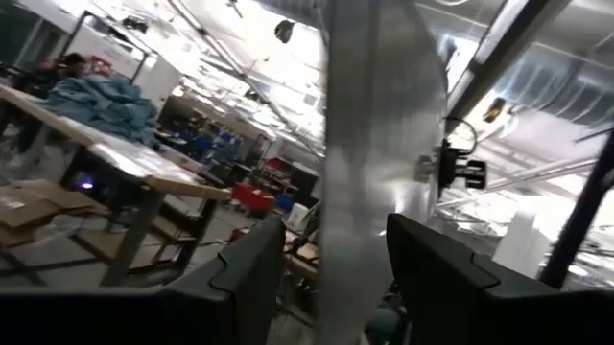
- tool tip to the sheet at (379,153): 31 mm
